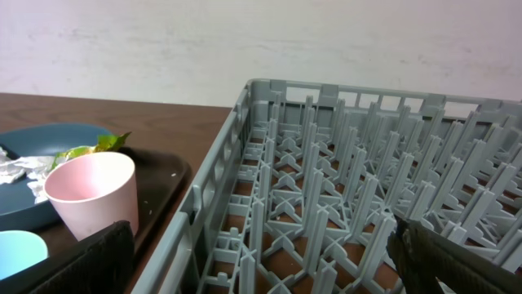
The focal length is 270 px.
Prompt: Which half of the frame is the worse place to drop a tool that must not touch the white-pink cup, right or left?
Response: left

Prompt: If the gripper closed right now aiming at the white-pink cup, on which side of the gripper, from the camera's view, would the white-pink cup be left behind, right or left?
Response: left

